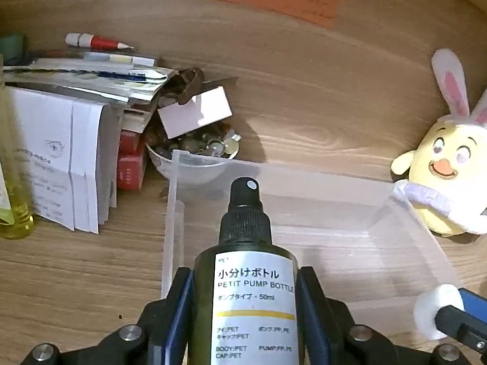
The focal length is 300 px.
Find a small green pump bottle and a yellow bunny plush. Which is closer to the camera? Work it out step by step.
Small green pump bottle: at (245, 340), depth ≈ 8.0 cm
Yellow bunny plush: at (455, 176), depth ≈ 34.0 cm
Depths: 8.0 < 34.0
Closer to the camera: small green pump bottle
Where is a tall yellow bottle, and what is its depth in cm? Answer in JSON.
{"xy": [7, 207], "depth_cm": 20.7}
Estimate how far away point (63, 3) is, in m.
0.250
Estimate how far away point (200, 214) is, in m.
0.315
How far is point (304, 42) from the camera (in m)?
0.335
